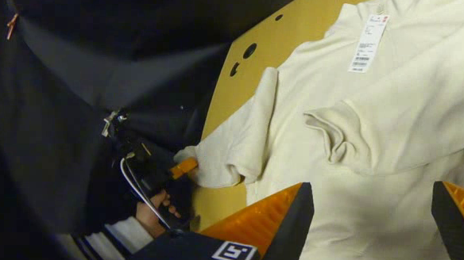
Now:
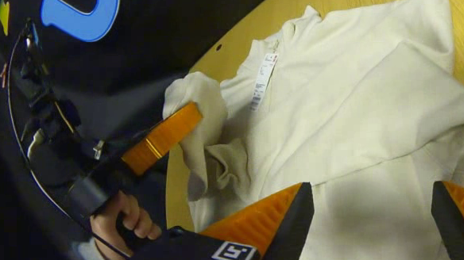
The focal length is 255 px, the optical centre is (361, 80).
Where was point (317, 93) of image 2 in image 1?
out of view
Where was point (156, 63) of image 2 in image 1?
[197, 27]
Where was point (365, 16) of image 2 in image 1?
out of view
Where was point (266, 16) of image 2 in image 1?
out of view
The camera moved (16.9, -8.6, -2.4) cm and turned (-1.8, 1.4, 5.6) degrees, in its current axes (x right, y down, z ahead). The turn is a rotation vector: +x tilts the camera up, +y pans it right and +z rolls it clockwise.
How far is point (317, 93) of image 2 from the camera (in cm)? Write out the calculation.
Same point in image 1: out of view, so can't triangulate
Depth: about 31.2 cm
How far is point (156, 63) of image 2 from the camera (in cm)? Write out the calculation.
Same point in image 1: (197, 27)
Lens distortion: too large to triangulate
Depth: about 65.5 cm
